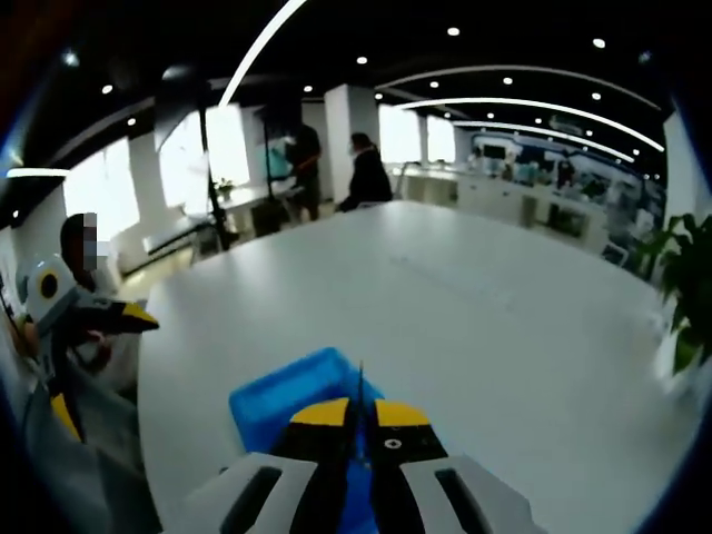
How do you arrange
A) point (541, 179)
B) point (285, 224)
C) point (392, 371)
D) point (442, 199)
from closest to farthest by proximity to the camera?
point (392, 371) → point (285, 224) → point (442, 199) → point (541, 179)

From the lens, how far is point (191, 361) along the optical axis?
11.19 inches

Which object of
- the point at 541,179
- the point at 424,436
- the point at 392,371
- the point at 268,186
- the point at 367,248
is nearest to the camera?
the point at 424,436

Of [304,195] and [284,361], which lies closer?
[284,361]

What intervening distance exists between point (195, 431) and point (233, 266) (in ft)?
1.56

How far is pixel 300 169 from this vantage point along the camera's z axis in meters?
2.08

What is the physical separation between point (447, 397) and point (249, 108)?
4563 millimetres

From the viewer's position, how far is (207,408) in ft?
0.71

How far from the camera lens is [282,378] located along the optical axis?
0.21 metres

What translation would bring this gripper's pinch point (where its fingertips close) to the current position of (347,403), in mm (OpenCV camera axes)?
(-9, -10, -30)

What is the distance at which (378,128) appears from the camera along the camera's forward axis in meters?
3.58

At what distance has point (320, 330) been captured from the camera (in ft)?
1.12

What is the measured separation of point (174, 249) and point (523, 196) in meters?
5.00

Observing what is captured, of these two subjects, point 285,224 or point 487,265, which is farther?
point 285,224

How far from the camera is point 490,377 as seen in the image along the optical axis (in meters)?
0.24

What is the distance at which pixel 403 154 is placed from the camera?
4.65 metres

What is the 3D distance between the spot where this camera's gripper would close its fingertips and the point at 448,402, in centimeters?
15.1

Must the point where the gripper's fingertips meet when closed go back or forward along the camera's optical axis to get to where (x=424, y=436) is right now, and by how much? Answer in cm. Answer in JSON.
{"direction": "back", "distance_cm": 5.7}

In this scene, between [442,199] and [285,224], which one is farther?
[442,199]

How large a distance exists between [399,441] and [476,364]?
24.3 cm

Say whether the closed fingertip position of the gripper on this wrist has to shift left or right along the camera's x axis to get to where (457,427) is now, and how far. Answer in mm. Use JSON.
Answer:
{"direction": "right", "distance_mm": 97}

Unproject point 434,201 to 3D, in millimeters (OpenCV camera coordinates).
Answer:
(1069, -1186, 3062)

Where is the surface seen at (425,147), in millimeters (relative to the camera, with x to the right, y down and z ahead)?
(1631, -3386, 4883)

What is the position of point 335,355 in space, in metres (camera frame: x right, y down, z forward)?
(-0.024, 0.071, 0.233)

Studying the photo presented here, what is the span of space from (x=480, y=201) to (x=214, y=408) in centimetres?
273.1

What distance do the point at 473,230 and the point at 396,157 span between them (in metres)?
4.71

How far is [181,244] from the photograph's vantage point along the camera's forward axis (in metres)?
3.12
